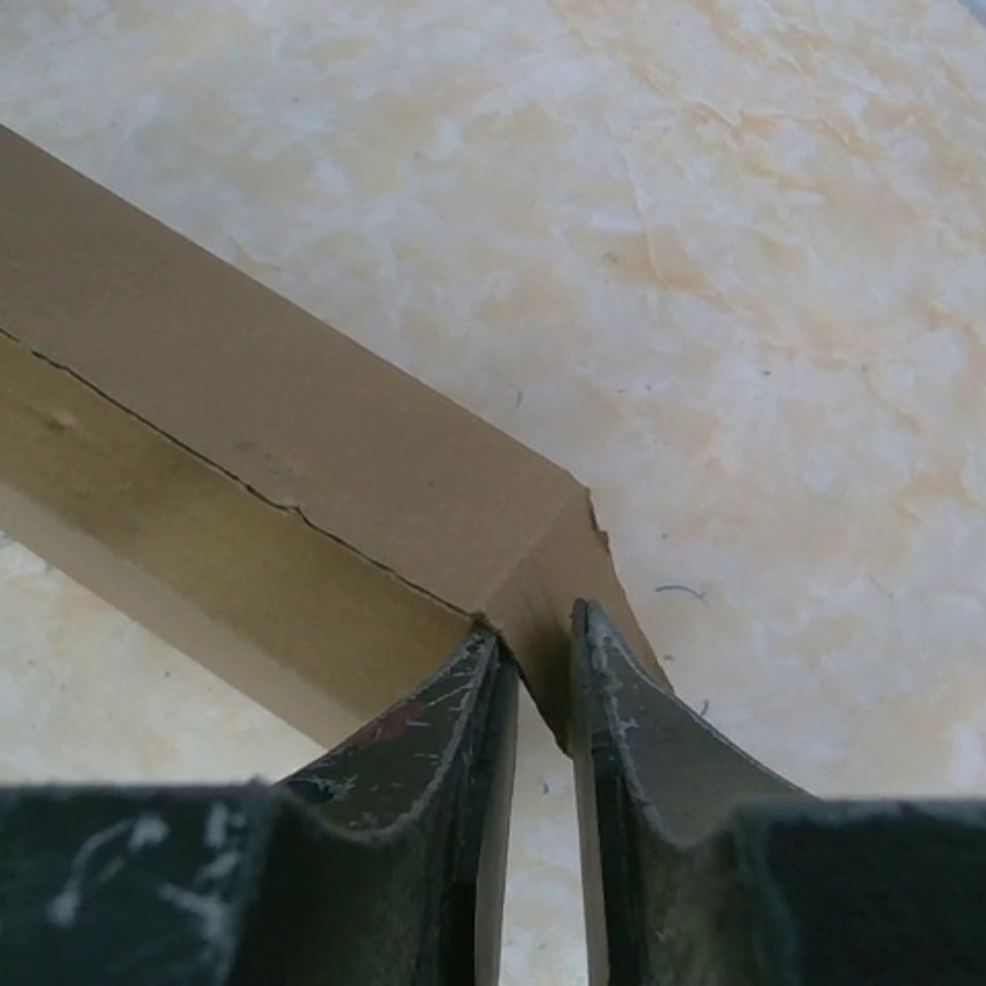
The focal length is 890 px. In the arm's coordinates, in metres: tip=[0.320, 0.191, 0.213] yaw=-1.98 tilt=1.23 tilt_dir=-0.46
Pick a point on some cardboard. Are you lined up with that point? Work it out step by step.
Cardboard: pixel (270, 494)
Where the gripper would land if lowered straight down: (545, 622)
Offset right in the image ~ -0.045 m
Offset up in the image ~ 0.016 m
Image right, in the arm's axes = (cos(yaw), sin(yaw)) = (cos(-1.98), sin(-1.98)) = (-0.398, -0.917)
Image up, in the arm's axes = (-sin(yaw), cos(yaw)) = (0.917, -0.398)
Move = offset right * image right + offset up * image up = -0.045 * (-0.398, -0.917) + 0.016 * (0.917, -0.398) = (0.033, 0.035) m
New position = tip + move = (0.320, 0.191) + (0.033, 0.035) = (0.353, 0.226) m
Length of the move = sqrt(0.033**2 + 0.035**2) = 0.048 m
Lined up (within 0.02 m)? 0.048 >= 0.02, so no
